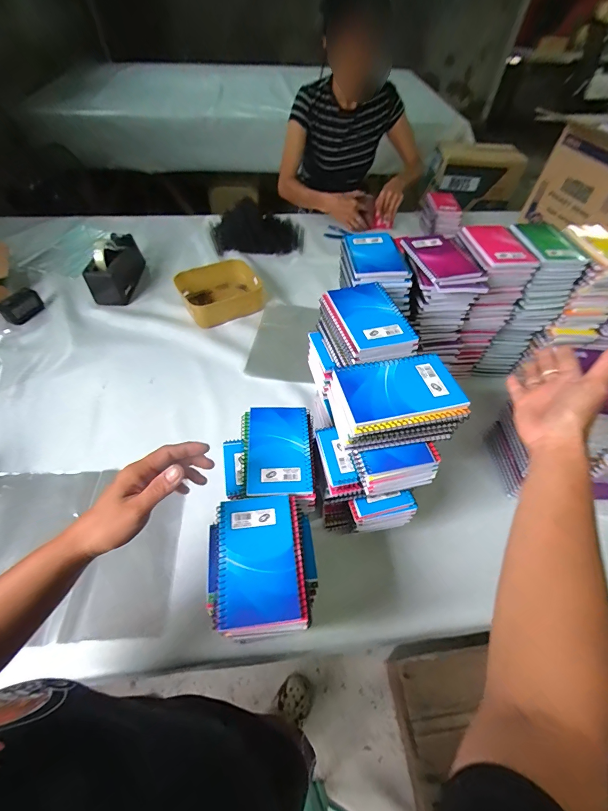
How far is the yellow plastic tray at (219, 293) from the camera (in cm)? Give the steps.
Opposite edges: (184, 304), (261, 280)
Actual size ~ 20.3 cm
Apparent size = sqrt((261 - 184)**2 + (304 - 280)**2) = 81 px
Focal length ~ 350 px
Depth = focal length * actual size / apparent size = 350 * 20.3 / 81 = 87.7 cm
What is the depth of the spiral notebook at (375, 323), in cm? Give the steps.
Opposite edges: (347, 288), (392, 359)
Actual size ~ 11.5 cm
Apparent size = sqrt((392 - 347)**2 + (359 - 288)**2) = 84 px
Depth = focal length * actual size / apparent size = 350 * 11.5 / 84 = 47.9 cm
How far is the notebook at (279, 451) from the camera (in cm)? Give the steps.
Opposite edges: (302, 407), (302, 507)
Actual size ~ 13.5 cm
Apparent size = 507 - 407 = 100 px
Depth = focal length * actual size / apparent size = 350 * 13.5 / 100 = 47.2 cm
